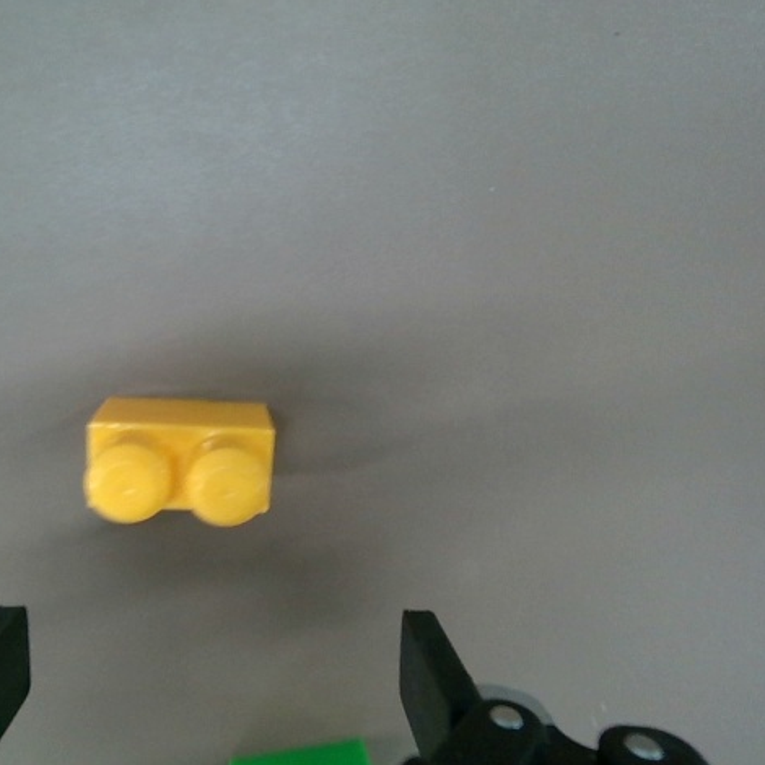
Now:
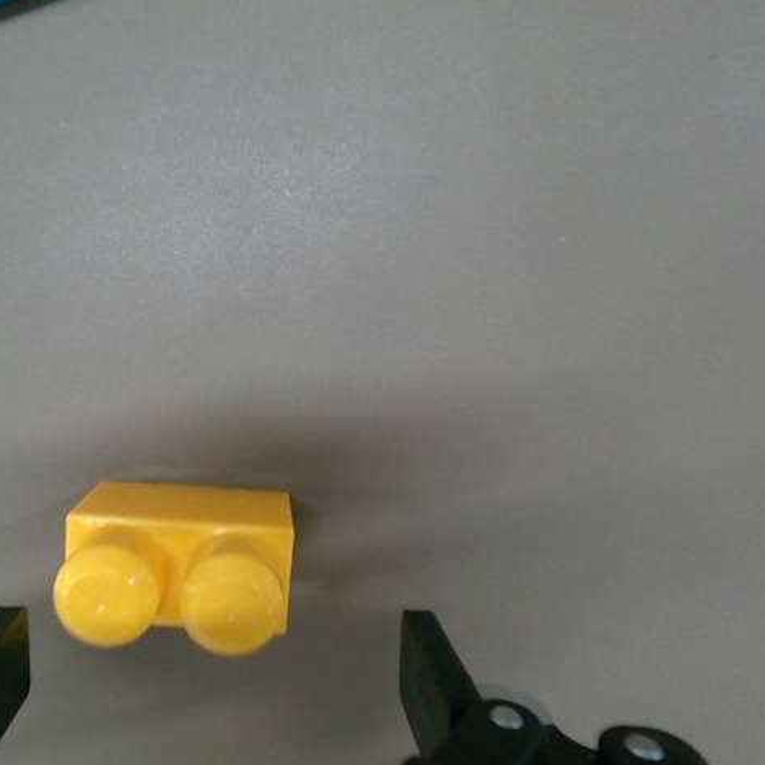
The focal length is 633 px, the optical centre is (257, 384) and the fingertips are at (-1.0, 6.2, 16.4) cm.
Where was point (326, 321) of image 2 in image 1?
[295, 259]
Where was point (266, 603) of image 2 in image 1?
[253, 485]
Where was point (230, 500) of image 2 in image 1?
[218, 410]
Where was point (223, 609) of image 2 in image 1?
[220, 491]
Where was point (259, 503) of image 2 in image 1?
[242, 412]
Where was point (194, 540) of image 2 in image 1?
[193, 439]
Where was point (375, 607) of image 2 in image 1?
[338, 494]
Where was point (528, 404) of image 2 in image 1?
[461, 329]
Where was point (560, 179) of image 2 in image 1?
[491, 138]
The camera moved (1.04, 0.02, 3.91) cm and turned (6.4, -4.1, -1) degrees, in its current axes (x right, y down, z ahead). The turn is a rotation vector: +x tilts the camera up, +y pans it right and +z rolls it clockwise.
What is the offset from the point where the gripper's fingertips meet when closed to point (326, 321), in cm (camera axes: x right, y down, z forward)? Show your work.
In image 1: (295, 259)
Lens distortion: small, but the parallax is too slight for a reliable depth
Depth by eye ≈ 19.9 cm
Right of the camera = (x − centre x) × depth ÷ focal length = (326 − 257) × 19.9 ÷ 633 = 2.2 cm
Down from the camera = (y − centre y) × depth ÷ focal length = (321 − 384) × 19.9 ÷ 633 = -2.0 cm
Offset = (right, down, depth) − fingertips = (2.2, -2.0, 19.9) − (-1.0, 6.2, 16.4) = (3.2, -8.2, 3.5) cm
Is that point where the fingertips would close? no
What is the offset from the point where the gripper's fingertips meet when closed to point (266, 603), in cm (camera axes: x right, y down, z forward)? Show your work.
In image 1: (253, 485)
Lens distortion: small
Corrected for the turn = (253, 485) rotated by (-6.4, 4.1, 1) degrees = (296, 560)
Parallax in y = 560 − 603 = -43 px
Pixels from centre = 560 − 384 = 176 px
Depth = (focal length × move down − pixels from centre × move ahead) ÷ parallax = (633 × 0.02 − 176 × 3.91) ÷ (-43) = (12.66 − 688.16) ÷ (-43) = -675.5 ÷ (-43) = 15.7 cm
Right of the camera = (x − centre x) × depth ÷ focal length = (266 − 257) × 15.7 ÷ 633 = 0.2 cm
Down from the camera = (y − centre y) × depth ÷ focal length = (603 − 384) × 15.7 ÷ 633 = 5.4 cm
Offset = (right, down, depth) − fingertips = (0.2, 5.4, 15.7) − (-1.0, 6.2, 16.4) = (1.2, -0.8, -0.7) cm
Is that point where the fingertips would close? yes
